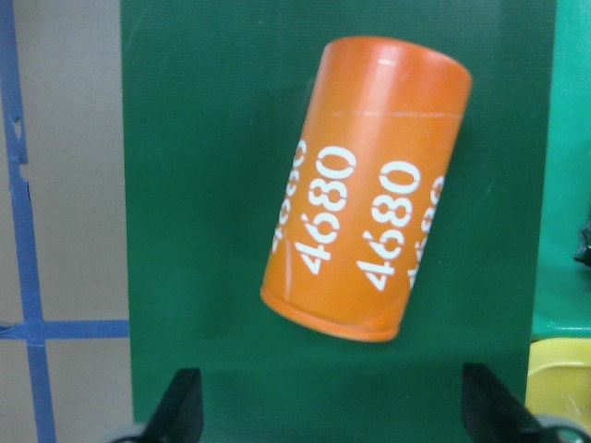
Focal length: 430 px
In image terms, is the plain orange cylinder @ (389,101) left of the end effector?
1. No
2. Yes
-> 1. No
